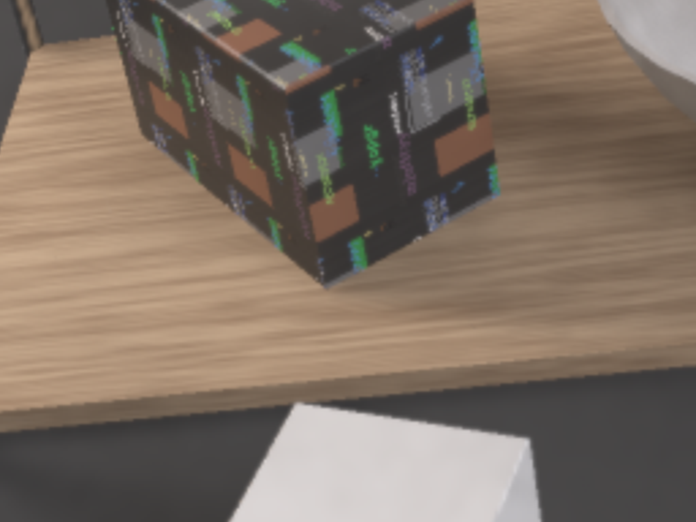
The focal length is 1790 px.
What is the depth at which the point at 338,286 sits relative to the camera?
551 millimetres

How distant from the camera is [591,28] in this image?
0.646m

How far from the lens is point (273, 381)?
0.521 meters

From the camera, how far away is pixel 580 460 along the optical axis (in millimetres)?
489

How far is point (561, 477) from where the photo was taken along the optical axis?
0.485 meters
